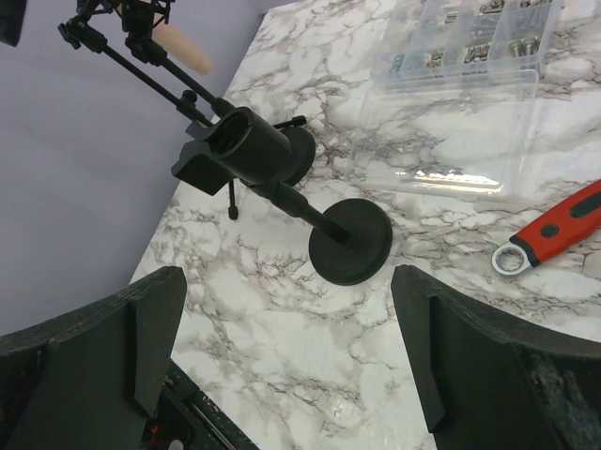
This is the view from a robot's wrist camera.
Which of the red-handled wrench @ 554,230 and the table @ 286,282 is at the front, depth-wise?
The red-handled wrench is closer.
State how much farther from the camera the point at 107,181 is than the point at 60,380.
That's about 629 mm.
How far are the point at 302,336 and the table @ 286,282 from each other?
77 mm or so.
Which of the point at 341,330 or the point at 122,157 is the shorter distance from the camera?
The point at 341,330 is nearer the lens.
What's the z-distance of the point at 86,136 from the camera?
I'd estimate 660 mm.
